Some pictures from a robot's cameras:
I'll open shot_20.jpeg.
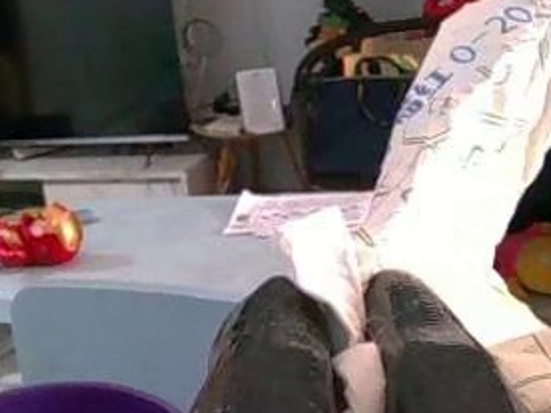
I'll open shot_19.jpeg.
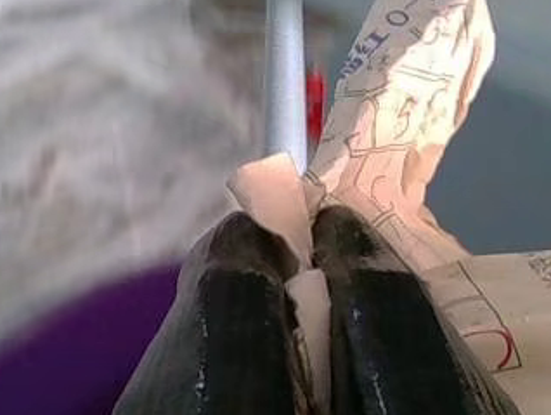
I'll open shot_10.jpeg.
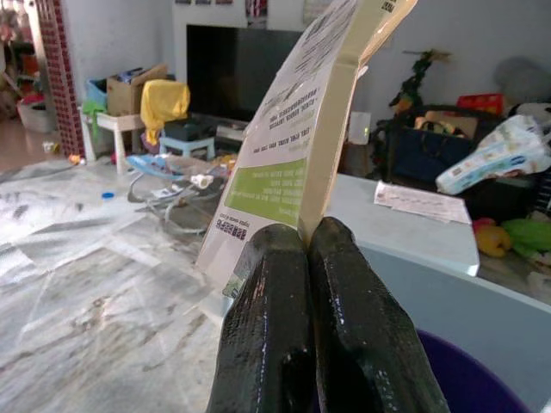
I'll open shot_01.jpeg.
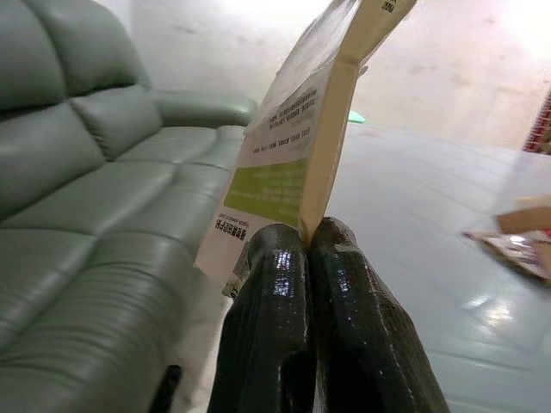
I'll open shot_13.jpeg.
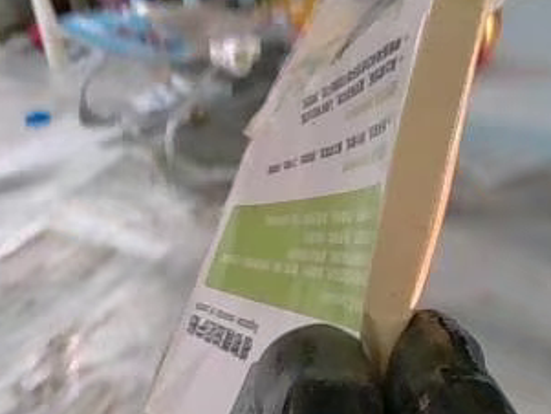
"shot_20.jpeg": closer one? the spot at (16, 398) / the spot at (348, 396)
The spot at (348, 396).
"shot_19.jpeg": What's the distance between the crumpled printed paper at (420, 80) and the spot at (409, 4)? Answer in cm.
2.0 cm.
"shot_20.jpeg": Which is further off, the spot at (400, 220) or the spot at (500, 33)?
The spot at (500, 33).
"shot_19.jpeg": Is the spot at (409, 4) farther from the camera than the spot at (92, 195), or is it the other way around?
The spot at (92, 195).
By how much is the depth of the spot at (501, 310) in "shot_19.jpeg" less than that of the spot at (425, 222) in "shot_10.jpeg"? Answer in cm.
96.9 cm.
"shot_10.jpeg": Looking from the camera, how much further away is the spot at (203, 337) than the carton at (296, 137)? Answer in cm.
103.4 cm.
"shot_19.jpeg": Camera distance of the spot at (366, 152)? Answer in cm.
11.1 cm.
